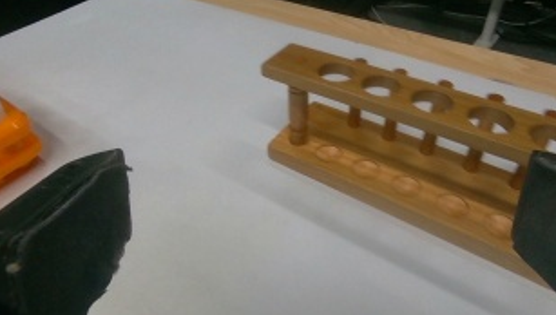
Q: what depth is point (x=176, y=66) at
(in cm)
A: 42.2 cm.
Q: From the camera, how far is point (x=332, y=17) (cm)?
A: 53.1 cm.
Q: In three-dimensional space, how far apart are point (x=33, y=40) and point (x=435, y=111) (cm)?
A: 49.0 cm.
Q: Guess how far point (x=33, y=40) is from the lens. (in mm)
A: 484 mm.
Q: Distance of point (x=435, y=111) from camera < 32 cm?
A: Yes.
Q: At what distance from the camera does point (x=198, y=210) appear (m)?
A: 0.278 m.
